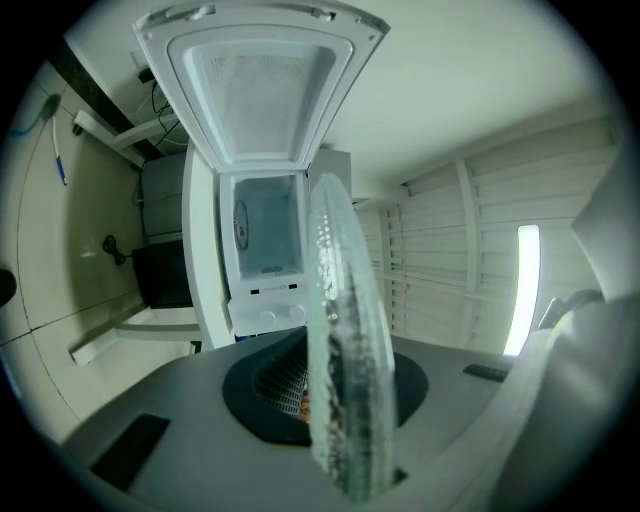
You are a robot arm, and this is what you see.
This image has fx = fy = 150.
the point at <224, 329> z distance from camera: 32.0 centimeters
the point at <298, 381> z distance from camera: 8.6 centimeters
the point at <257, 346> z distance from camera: 7.3 centimeters
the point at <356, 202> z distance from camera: 204.2 centimeters
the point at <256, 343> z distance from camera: 7.6 centimeters
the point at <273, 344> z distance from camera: 7.7 centimeters
